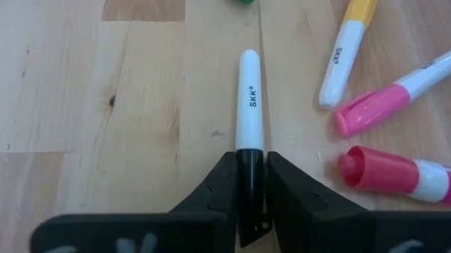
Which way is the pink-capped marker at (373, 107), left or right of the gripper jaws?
right
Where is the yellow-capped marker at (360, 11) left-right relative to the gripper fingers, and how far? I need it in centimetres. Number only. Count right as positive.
5.4
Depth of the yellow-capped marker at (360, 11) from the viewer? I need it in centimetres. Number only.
11.8
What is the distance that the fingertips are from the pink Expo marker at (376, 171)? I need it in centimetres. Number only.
4.8
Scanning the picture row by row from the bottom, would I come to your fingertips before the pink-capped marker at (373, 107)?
yes
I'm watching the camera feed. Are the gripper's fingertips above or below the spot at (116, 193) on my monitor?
above
